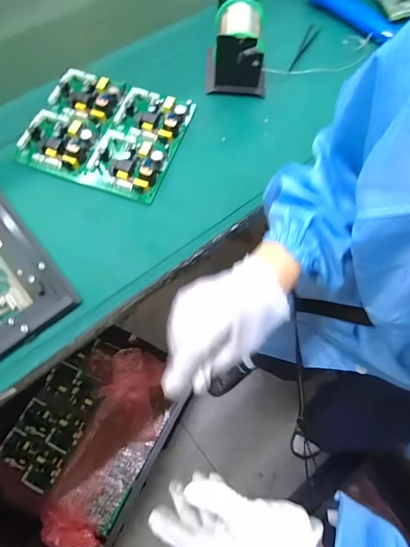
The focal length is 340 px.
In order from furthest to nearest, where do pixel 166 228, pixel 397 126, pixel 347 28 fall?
pixel 347 28
pixel 166 228
pixel 397 126

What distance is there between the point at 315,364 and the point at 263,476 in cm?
58.7

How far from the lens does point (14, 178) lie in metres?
0.447

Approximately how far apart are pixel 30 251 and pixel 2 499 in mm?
794

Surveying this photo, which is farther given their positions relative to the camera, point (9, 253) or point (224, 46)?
point (224, 46)

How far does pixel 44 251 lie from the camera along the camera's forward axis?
0.408 m

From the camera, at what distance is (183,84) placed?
20.82 inches

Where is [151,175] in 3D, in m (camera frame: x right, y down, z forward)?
(-0.066, -0.122, 0.436)

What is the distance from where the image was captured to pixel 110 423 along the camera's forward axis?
0.913m

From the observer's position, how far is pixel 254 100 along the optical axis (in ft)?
1.692

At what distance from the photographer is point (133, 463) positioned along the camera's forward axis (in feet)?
2.934

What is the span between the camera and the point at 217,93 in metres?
0.512

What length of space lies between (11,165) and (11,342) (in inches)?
9.39

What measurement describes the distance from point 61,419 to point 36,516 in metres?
0.224

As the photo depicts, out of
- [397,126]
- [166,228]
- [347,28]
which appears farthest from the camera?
[347,28]

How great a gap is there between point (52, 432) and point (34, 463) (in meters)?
0.081

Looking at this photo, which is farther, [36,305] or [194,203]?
[194,203]

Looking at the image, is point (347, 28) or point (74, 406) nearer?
point (347, 28)

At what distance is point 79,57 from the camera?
2.216 feet

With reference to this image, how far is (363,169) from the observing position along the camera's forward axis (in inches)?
8.81

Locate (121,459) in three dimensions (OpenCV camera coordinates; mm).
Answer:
(-220, 498, 904)

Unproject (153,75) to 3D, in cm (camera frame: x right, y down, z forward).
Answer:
(-7.9, -30.4, 53.7)

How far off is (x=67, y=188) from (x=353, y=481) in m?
1.057
